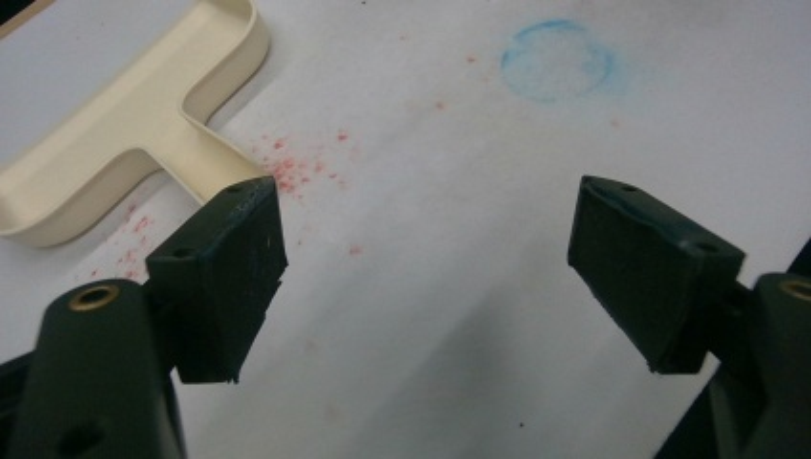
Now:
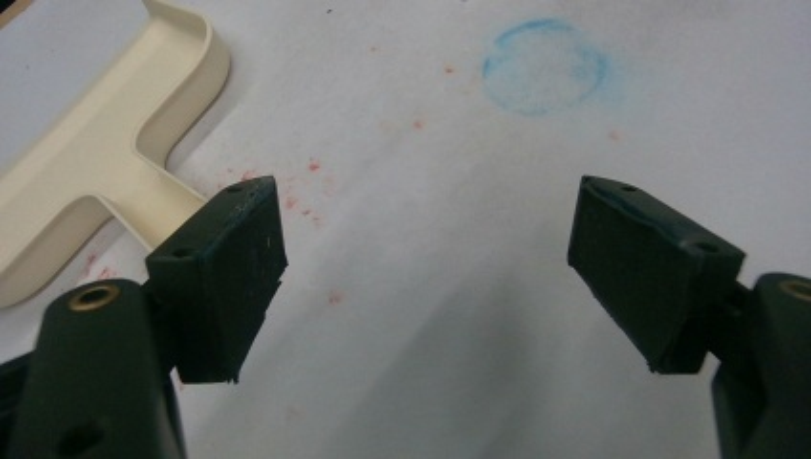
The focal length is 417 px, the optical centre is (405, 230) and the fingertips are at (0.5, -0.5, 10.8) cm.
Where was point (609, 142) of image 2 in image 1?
[610, 128]
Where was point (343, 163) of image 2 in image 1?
[369, 135]
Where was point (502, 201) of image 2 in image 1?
[511, 174]
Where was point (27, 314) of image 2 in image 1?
[70, 254]
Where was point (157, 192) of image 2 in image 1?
[201, 148]
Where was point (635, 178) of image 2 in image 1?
[632, 160]
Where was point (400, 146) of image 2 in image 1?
[422, 123]
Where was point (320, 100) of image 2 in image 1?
[351, 80]
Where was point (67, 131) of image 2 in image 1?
[117, 93]
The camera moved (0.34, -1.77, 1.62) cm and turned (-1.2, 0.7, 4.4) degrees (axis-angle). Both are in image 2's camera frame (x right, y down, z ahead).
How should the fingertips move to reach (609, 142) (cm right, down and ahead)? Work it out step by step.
Same point in image 1: (610, 128)
Lens distortion: small
With the camera's turn undone = (610, 128) rotated by (1.2, -0.7, -4.4) degrees = (596, 104)
Parallax in y = 104 - 142 = -38 px
Pixels from centre = 104 - 230 = -126 px
Depth = (focal length * move down - pixels from centre * move ahead) / parallax = (417 * (-1.77) - (-126) * 1.62) / (-38) = (-738.09 - (-204.12)) / (-38) = -533.97 / (-38) = 14.1 cm
Right of the camera = (x - centre x) * depth / focal length = (609 - 405) * 14.1 / 417 = 6.9 cm
Down from the camera = (y - centre y) * depth / focal length = (142 - 230) * 14.1 / 417 = -3.0 cm
Offset = (right, down, depth) - fingertips = (6.9, -3.0, 14.1) - (0.5, -0.5, 10.8) = (6.4, -2.5, 3.3) cm
Is that point where the fingertips would close? no
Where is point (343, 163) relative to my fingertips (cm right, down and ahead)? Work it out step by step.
Same point in image 1: (369, 135)
Lens distortion: small
With the camera's turn undone = (369, 135) rotated by (1.2, -0.7, -4.4) degrees = (356, 129)
Parallax in y = 129 - 163 = -34 px
Pixels from centre = 129 - 230 = -101 px
Depth = (focal length * move down - pixels from centre * move ahead) / parallax = (417 * (-1.77) - (-101) * 1.62) / (-34) = (-738.09 - (-163.62)) / (-34) = -574.47 / (-34) = 16.9 cm
Right of the camera = (x - centre x) * depth / focal length = (343 - 405) * 16.9 / 417 = -2.5 cm
Down from the camera = (y - centre y) * depth / focal length = (163 - 230) * 16.9 / 417 = -2.7 cm
Offset = (right, down, depth) - fingertips = (-2.5, -2.7, 16.9) - (0.5, -0.5, 10.8) = (-3.0, -2.2, 6.1) cm
Is that point where the fingertips would close? no
